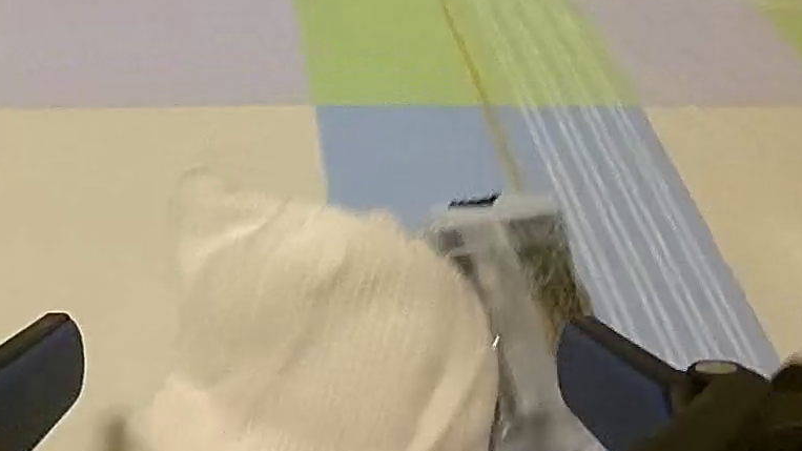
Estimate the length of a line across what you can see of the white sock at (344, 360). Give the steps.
Physical size ≈ 7.8 cm
Endpoints: (170, 351), (498, 369)
Size in pixels = √((498 - 170)² + (369 - 351)²) = 328 px
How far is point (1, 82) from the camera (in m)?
0.27
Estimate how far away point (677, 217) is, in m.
0.27
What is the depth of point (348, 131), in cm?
28.4
